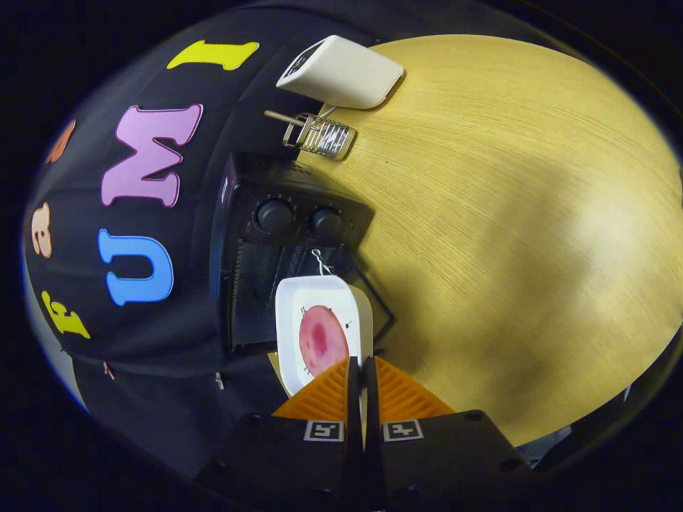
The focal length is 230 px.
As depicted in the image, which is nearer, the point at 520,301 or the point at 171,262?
the point at 520,301

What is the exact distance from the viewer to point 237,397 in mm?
900

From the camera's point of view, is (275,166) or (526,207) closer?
(526,207)

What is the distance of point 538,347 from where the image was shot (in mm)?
142

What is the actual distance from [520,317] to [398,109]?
1.162 ft

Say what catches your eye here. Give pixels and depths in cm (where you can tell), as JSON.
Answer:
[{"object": "white tray", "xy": [302, 299]}, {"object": "small wire rack", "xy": [320, 134]}, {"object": "black toaster oven", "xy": [274, 242], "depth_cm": 27.0}, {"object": "wooden table", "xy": [509, 213], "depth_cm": 17.7}, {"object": "white box", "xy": [341, 72]}]

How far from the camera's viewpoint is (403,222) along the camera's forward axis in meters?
0.288

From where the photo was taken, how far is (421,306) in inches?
10.32

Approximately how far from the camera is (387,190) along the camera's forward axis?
30.8 cm

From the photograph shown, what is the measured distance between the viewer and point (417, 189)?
10.58 inches

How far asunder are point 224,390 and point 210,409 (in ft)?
0.544

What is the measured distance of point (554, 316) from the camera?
5.32 inches

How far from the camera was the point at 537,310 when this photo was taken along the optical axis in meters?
0.151

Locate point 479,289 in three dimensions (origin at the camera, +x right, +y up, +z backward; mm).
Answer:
(139, -38, -203)

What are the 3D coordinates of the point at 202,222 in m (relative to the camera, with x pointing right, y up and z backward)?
(-0.463, 0.128, -0.669)

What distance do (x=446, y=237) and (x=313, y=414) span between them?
0.231 metres

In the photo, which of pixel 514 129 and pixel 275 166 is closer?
pixel 514 129
